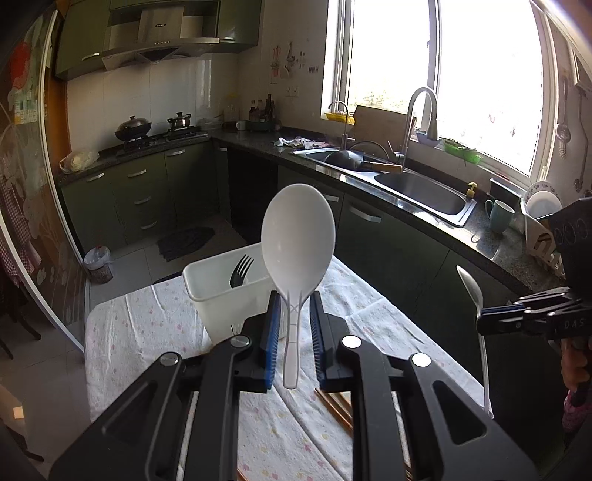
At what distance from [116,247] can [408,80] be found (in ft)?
7.896

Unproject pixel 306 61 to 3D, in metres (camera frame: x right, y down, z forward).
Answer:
(0.089, -1.327, 1.283)

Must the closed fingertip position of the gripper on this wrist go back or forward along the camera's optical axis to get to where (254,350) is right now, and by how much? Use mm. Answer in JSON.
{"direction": "back", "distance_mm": 50}

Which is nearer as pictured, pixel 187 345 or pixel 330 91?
pixel 187 345

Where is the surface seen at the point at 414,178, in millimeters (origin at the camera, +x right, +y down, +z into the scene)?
(566, -303, 930)

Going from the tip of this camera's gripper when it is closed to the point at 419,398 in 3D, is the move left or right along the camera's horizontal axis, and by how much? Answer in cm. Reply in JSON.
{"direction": "right", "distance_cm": 3.9}

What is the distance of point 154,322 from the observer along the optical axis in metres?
0.349

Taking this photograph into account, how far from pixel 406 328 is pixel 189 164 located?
1.761 metres

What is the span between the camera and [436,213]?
591mm

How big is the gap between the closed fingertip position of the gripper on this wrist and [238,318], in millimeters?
157

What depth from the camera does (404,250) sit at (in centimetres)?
64.8

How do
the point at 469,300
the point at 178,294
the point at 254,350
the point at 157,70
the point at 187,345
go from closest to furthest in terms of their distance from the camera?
the point at 254,350, the point at 187,345, the point at 178,294, the point at 469,300, the point at 157,70

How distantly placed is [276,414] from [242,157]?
1.313m

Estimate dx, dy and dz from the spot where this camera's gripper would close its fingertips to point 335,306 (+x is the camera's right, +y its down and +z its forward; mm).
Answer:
(80, 86, 288)

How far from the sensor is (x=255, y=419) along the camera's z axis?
23.8 centimetres

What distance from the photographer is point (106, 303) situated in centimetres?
35.9

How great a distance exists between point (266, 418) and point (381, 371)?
0.273 metres

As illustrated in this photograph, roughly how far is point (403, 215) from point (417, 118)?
798 mm

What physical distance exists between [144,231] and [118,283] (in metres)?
0.496

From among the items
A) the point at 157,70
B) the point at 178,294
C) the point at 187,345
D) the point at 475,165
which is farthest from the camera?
the point at 157,70

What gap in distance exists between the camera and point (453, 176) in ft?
2.887

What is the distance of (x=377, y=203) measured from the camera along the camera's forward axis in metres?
0.672

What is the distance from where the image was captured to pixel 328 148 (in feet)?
3.953

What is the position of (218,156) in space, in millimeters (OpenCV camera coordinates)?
(-580, -661, 1595)

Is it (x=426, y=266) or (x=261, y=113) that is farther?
(x=261, y=113)

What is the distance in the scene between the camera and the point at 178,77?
1.502 metres

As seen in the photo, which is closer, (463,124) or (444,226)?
(444,226)
